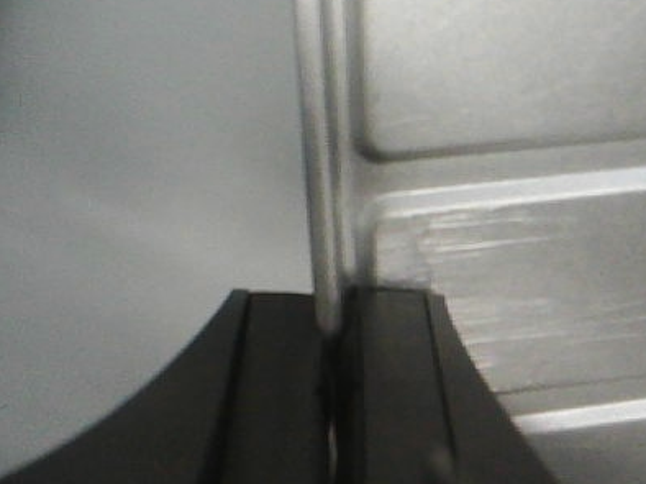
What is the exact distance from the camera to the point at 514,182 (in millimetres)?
119

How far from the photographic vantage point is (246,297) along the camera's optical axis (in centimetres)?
11.2

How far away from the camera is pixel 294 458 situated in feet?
0.260

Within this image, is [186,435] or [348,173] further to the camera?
[348,173]

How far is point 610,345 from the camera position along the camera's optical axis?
0.139 m

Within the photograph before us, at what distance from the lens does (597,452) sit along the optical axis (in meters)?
0.151

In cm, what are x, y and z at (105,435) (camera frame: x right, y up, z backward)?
(-2.0, -1.7, -7.5)

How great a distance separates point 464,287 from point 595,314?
0.024 m

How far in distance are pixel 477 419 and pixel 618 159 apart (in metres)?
0.055

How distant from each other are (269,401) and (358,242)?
0.035 m

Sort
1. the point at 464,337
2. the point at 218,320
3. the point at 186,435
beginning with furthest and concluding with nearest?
1. the point at 464,337
2. the point at 218,320
3. the point at 186,435

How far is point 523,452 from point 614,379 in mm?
72

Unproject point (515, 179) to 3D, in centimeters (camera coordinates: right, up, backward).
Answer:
(2.8, 0.9, -11.9)

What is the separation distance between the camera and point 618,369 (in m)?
0.142

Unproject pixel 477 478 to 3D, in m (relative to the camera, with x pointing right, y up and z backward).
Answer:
(0.014, -0.020, -0.073)

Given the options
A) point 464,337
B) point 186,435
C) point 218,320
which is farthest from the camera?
point 464,337

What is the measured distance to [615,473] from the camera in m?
0.154

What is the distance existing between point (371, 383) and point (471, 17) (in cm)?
5.2

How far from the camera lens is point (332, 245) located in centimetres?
11.0

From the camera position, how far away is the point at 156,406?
3.22 inches

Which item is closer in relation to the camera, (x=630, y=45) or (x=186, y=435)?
(x=186, y=435)
